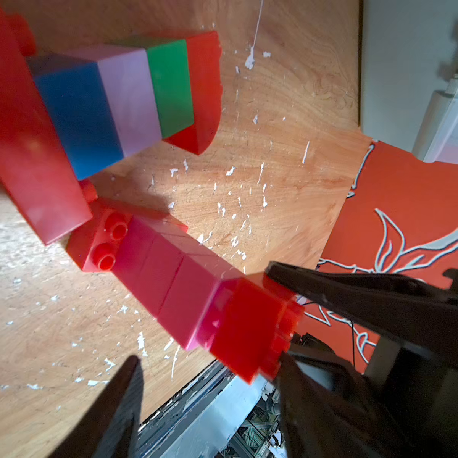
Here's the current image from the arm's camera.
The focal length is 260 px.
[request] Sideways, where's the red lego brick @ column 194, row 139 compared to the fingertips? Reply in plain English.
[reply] 0.5 centimeters left.
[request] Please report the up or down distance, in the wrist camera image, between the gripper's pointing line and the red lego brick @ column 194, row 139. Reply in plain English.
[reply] I'd say 6.5 centimeters up.
